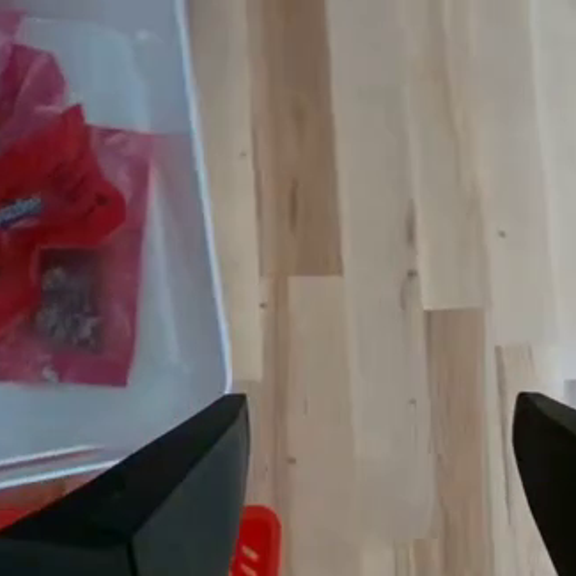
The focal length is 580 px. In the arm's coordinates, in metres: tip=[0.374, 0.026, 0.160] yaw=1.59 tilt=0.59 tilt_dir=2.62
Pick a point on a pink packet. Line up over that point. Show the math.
Pink packet: at (70, 346)
Going straight down, the gripper lands at: (240, 405)
Offset right in the image ≈ -0.073 m
Offset up in the image ≈ 0.024 m
Image right, in the arm's axes = (cos(yaw), sin(yaw)) = (cos(1.59), sin(1.59)) = (-0.019, 1.000)
Image up, in the arm's axes = (-sin(yaw), cos(yaw)) = (-1.000, -0.019)
Move = offset right · image right + offset up · image up = -0.073 · (-0.019, 1.000) + 0.024 · (-1.000, -0.019) = (-0.023, -0.073) m
New position = tip + move = (0.374, 0.026) + (-0.023, -0.073) = (0.351, -0.047) m
Distance to move = √((-0.023)² + (-0.073)²) = 0.077 m
Already lined up (within 0.02 m)? 0.077 ≥ 0.02, so no
